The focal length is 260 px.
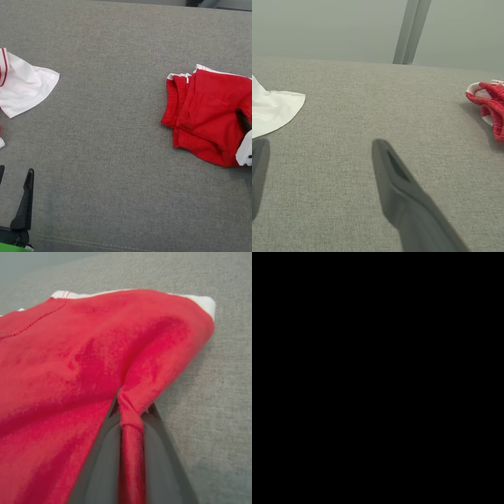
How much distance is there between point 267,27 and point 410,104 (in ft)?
1.77

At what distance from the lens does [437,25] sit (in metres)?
0.81

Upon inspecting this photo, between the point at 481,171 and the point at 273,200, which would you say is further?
the point at 481,171

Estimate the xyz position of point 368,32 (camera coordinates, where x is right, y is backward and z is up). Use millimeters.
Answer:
(-30, -768, 270)

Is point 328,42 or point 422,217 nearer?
point 422,217

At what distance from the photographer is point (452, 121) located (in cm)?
35.4

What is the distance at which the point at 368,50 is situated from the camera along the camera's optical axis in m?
0.80

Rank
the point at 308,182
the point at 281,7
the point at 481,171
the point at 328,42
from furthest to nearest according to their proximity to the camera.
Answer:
the point at 328,42 → the point at 281,7 → the point at 481,171 → the point at 308,182

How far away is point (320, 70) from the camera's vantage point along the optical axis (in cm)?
42.4

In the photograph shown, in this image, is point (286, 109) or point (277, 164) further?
point (286, 109)

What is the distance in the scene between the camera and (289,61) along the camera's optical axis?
0.44 meters

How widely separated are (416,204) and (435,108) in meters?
0.30

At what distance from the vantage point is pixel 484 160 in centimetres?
30.6

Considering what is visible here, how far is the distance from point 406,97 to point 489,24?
0.59 m

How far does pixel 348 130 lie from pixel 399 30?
570 millimetres

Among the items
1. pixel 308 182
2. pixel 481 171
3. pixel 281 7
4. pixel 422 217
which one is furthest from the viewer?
pixel 281 7

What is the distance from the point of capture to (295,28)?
0.71m

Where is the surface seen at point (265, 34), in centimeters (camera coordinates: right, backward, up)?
(-32.0, -69.9, 26.8)

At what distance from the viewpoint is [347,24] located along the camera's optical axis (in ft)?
2.43

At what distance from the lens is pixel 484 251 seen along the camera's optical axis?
22.5cm

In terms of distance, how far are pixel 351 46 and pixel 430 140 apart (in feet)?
1.80

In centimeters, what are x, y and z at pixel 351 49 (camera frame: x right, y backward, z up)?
(-7.7, -78.5, 23.1)

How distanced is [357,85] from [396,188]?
1.044 ft
